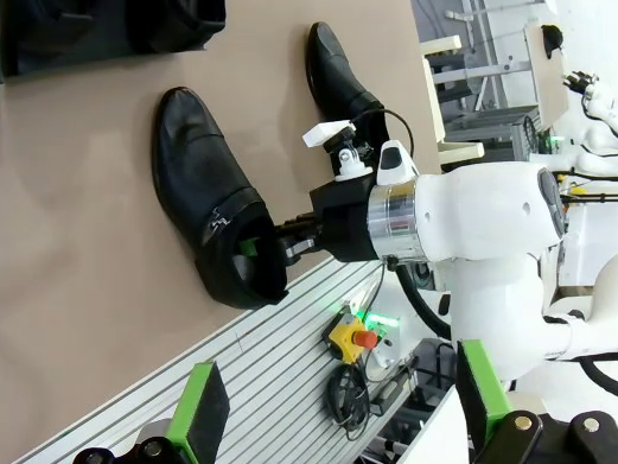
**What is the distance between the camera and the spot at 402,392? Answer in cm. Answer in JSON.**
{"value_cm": 113}

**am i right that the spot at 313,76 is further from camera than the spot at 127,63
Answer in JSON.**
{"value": true}

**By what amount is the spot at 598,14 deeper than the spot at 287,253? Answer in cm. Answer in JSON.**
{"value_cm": 221}

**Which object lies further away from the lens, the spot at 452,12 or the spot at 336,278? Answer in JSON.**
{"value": "spot at 452,12"}

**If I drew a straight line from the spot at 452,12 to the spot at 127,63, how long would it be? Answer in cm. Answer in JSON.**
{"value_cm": 349}

